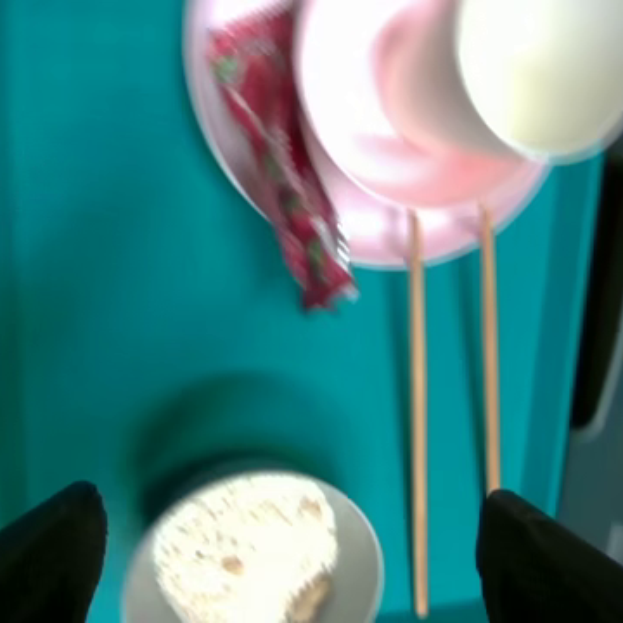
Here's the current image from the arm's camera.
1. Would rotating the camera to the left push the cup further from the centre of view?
yes
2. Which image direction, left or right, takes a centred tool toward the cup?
right
